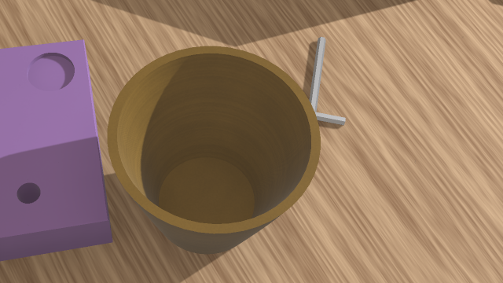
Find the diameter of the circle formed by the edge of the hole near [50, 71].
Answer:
24 mm
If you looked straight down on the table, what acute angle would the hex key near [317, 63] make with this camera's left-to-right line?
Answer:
81°
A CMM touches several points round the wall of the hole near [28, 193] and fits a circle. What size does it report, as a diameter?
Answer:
11 mm
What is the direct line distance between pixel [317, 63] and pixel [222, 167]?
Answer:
91 mm
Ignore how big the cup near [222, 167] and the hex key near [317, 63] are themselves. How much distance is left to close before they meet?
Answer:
48 mm
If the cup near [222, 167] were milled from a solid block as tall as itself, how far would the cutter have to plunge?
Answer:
73 mm
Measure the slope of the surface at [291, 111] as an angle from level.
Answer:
78°
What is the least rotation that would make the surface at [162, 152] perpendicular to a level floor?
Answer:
14°
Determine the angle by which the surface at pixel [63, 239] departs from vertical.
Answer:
0°
